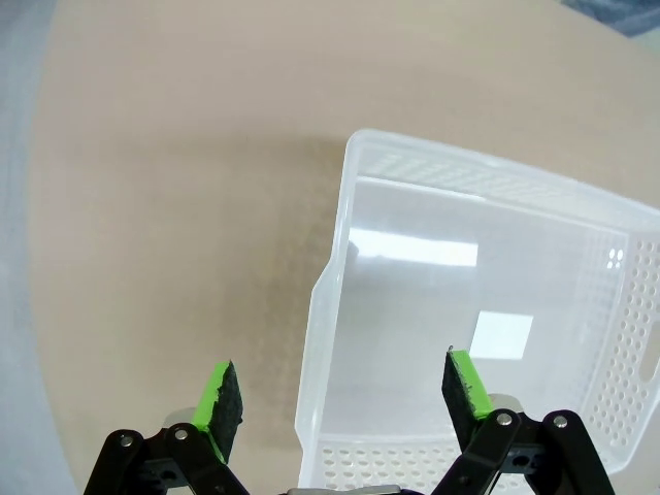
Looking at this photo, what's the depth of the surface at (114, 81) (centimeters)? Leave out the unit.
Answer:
20.2
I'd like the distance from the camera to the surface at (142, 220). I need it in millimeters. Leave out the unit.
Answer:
220
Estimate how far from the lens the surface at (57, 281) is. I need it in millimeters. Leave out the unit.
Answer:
215
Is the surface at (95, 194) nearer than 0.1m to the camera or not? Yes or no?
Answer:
No
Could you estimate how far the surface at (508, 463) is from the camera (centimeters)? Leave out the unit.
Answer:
8.9
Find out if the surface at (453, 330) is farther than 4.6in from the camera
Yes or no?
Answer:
Yes
